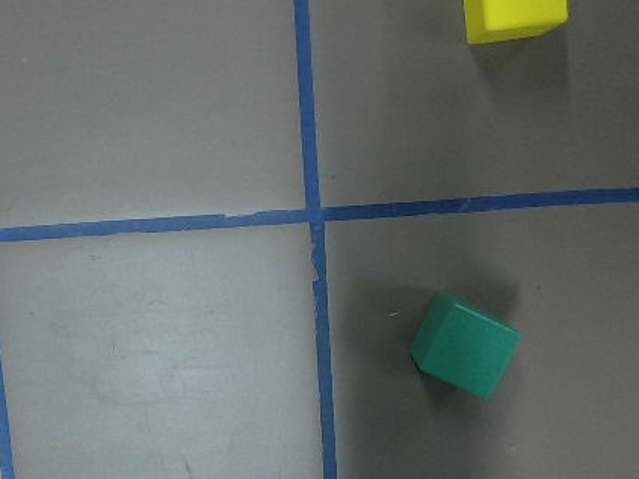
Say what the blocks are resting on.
A grey surface with blue lines

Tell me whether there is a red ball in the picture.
No, there is no red ball in the picture.

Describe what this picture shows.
A green block and a partly visible yellow block sit on a grey surface divided by blue lines.

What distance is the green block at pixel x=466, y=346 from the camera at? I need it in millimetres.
473 mm

